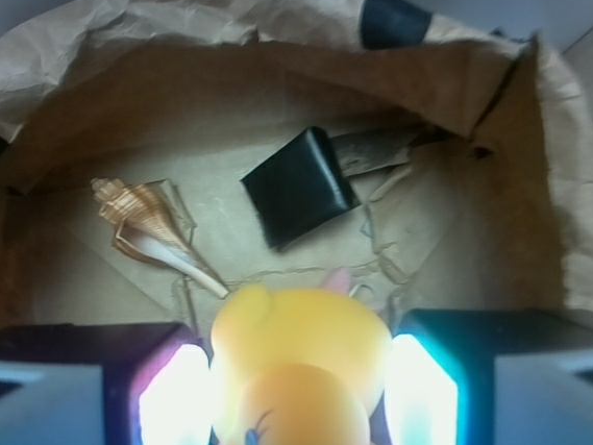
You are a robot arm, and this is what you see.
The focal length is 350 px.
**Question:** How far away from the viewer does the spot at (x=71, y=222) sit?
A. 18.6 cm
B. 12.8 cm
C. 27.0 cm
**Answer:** A.

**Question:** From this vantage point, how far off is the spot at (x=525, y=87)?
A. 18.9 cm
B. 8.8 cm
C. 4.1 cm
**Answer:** B.

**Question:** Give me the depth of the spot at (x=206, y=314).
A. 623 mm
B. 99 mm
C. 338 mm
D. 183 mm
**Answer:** D.

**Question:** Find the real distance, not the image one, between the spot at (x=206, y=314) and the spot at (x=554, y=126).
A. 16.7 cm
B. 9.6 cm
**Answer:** A.

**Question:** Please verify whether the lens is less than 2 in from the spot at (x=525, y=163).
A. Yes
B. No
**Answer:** B.

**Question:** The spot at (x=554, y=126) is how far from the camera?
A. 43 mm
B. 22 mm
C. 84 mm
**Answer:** C.

